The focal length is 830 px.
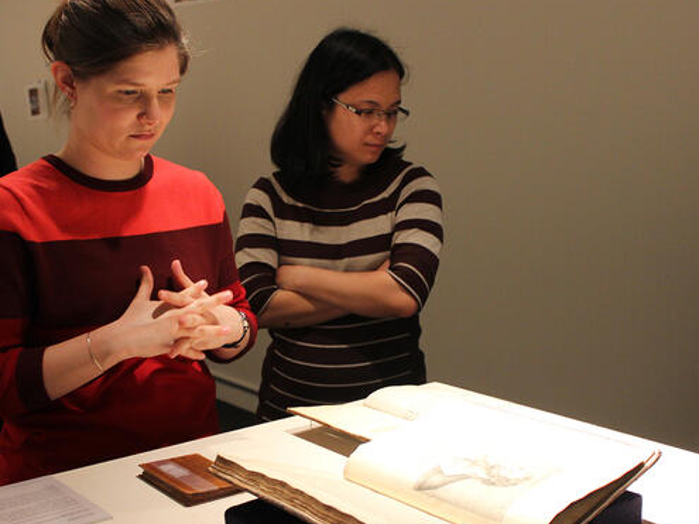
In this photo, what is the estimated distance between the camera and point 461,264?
120 inches

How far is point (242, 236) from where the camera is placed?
1.88 metres

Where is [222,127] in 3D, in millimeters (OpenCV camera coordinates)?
(-626, -660, 4074)

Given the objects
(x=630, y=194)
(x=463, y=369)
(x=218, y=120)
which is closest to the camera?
(x=630, y=194)

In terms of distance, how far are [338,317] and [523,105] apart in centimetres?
132

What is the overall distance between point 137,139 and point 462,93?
74.9 inches

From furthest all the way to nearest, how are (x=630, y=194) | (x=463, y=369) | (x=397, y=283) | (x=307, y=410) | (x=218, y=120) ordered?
(x=218, y=120)
(x=463, y=369)
(x=630, y=194)
(x=397, y=283)
(x=307, y=410)

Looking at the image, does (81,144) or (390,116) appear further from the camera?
(390,116)

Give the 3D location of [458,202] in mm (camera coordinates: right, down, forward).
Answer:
(396, -216, 3032)

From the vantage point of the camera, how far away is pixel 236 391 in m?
4.16

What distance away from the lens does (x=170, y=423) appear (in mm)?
1321

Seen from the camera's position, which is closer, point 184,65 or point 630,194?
point 184,65

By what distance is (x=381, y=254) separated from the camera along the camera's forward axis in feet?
6.03

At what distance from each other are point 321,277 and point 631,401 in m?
1.30

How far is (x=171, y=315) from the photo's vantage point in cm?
116

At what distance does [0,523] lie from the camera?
920 millimetres

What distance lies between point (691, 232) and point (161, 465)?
185cm

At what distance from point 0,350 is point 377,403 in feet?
1.79

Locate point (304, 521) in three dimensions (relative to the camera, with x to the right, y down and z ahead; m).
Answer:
(-0.04, 0.26, 0.82)

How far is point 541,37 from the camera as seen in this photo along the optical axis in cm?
270

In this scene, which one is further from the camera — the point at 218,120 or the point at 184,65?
the point at 218,120

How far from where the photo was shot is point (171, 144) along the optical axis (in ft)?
14.7

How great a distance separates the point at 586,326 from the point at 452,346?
0.59 m
